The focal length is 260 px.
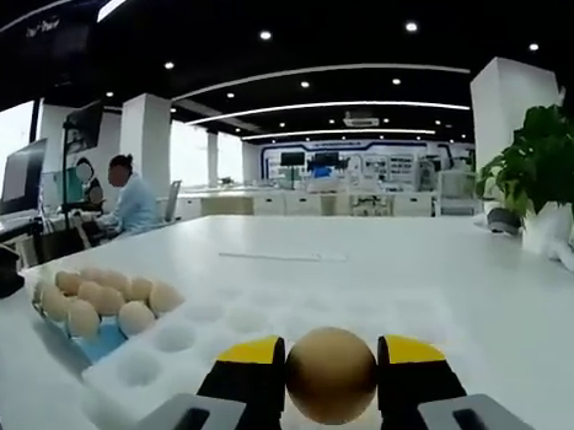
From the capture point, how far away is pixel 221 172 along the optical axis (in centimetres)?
611.1

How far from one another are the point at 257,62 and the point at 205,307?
4.194 meters

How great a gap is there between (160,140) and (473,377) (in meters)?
5.156

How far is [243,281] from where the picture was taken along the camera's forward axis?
1.393ft

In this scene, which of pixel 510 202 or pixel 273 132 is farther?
pixel 273 132

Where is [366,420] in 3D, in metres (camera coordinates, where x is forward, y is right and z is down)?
(0.129, 0.047, 0.141)

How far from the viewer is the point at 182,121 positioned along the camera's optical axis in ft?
18.217

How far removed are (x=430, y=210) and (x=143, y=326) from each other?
9.270 ft

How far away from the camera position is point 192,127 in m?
5.807

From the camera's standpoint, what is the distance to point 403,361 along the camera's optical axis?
0.074 meters

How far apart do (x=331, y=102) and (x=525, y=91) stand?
3.910 meters

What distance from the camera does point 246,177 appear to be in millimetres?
6260

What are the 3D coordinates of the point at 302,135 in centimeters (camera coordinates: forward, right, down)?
(599.9, 34.6, -189.1)

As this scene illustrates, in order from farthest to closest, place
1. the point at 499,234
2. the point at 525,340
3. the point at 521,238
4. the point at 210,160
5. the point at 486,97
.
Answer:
the point at 210,160, the point at 486,97, the point at 499,234, the point at 521,238, the point at 525,340

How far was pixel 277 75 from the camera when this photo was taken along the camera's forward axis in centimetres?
396.6

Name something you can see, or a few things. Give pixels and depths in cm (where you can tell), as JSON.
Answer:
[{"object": "white tray", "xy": [302, 323]}, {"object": "egg", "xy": [331, 374], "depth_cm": 8.3}]

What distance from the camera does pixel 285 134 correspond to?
6.040 m

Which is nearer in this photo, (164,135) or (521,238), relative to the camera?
(521,238)
